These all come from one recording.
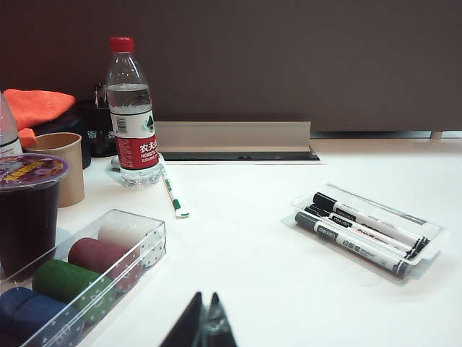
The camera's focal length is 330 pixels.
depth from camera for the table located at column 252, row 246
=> 396 mm.
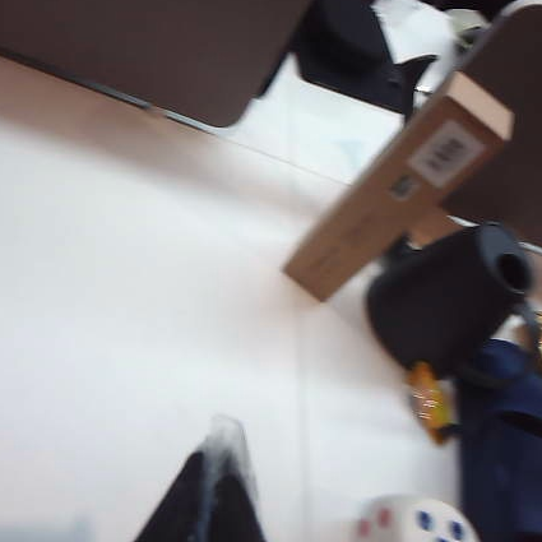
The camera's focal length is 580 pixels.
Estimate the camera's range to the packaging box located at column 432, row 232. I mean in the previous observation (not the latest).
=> 381 mm.
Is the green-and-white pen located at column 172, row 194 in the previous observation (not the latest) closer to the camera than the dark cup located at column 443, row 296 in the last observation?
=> Yes.
